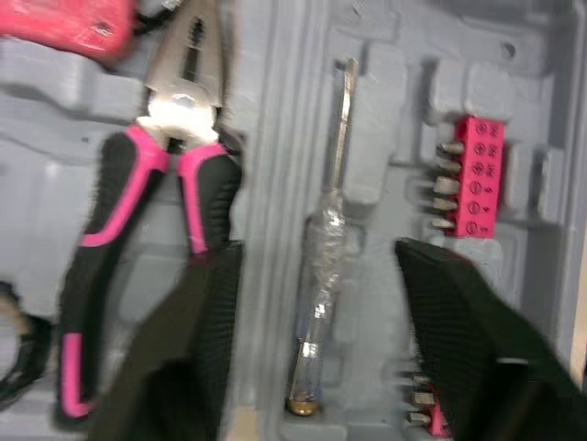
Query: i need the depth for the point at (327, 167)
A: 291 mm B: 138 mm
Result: B
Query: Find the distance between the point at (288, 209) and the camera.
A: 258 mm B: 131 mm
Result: B
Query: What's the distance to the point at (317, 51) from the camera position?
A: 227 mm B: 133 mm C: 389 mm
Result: B
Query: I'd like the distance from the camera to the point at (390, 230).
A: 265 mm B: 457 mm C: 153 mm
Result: C
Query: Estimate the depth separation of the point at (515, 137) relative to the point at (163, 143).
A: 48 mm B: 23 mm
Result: B
